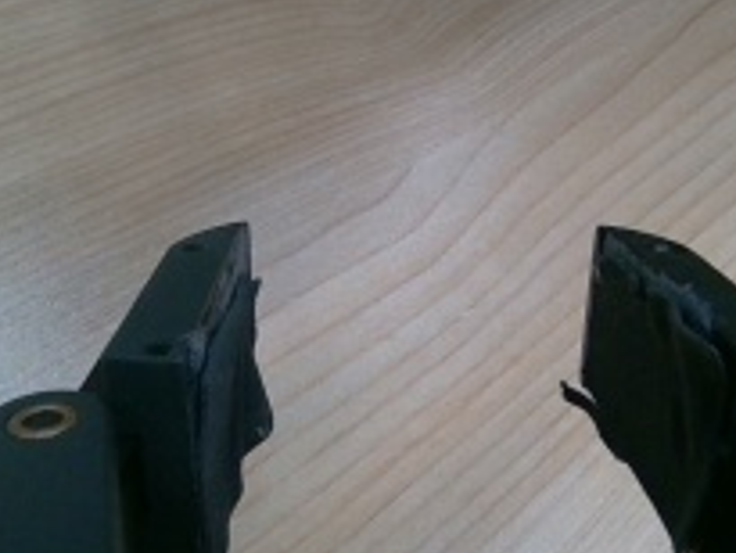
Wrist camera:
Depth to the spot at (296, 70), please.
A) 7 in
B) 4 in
A) 7 in
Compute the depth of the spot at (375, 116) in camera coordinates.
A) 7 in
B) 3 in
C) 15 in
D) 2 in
A) 7 in
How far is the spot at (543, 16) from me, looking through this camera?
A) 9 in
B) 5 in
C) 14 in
A) 9 in
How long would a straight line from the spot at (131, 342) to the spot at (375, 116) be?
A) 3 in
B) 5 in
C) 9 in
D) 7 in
B) 5 in
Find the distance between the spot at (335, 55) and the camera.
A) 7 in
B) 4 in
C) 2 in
A) 7 in
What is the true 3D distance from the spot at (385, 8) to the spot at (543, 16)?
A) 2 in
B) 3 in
A) 2 in
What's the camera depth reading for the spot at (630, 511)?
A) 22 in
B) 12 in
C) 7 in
C) 7 in
